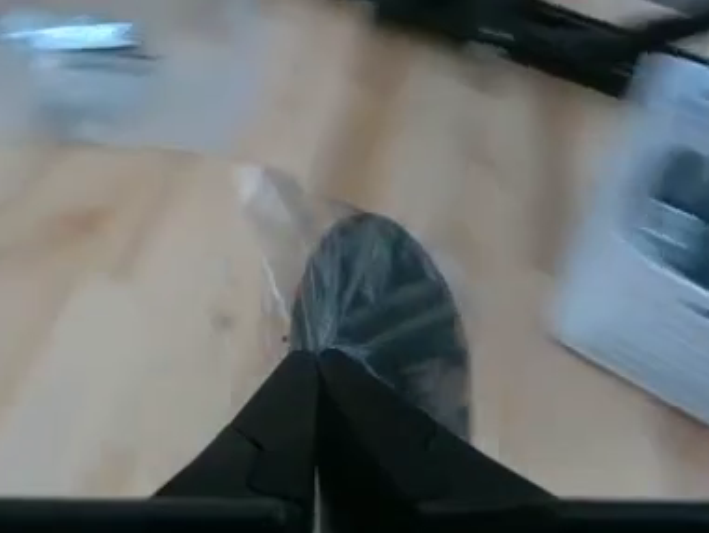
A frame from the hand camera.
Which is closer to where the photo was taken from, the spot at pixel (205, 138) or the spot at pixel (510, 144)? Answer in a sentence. That would be the spot at pixel (205, 138).
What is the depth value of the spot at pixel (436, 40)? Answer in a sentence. It's roughly 474 mm from the lens.
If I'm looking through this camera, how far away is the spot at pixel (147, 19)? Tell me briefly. About 388 mm from the camera.
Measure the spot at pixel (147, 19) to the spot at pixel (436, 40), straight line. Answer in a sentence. I'd say 217 mm.
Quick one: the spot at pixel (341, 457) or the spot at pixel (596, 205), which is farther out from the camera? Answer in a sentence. The more distant is the spot at pixel (596, 205).
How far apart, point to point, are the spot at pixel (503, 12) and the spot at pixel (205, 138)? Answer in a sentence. It comes to 263 mm.
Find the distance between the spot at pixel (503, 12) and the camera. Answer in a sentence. Its depth is about 474 mm.
